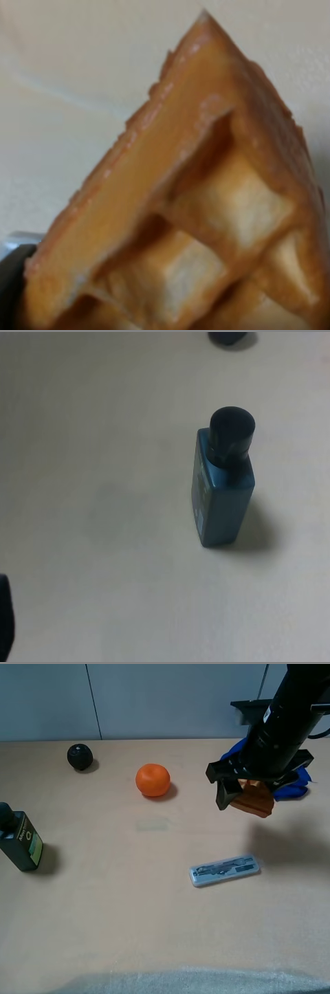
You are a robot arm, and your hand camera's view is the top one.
Input: Ranking the spot at x=74, y=180 and the waffle @ x=206, y=207 by distance from the camera, which comes out farther?
Output: the spot at x=74, y=180
Input: Ranking the spot at x=217, y=258 and the spot at x=69, y=179 by distance from the camera, which comes out farther?
Output: the spot at x=69, y=179
Input: Ranking the spot at x=20, y=115 and the spot at x=45, y=281 by distance from the camera, which comes out farther?
Output: the spot at x=20, y=115
Input: Is the spot at x=111, y=73 more distant from the camera than 0.16 m?
Output: yes
Input: Depth of the spot at x=164, y=48 from the viewer?
Output: 0.214 m
Input: Now find how far the waffle @ x=206, y=207 is from the spot at x=111, y=73.
Output: 0.155 m
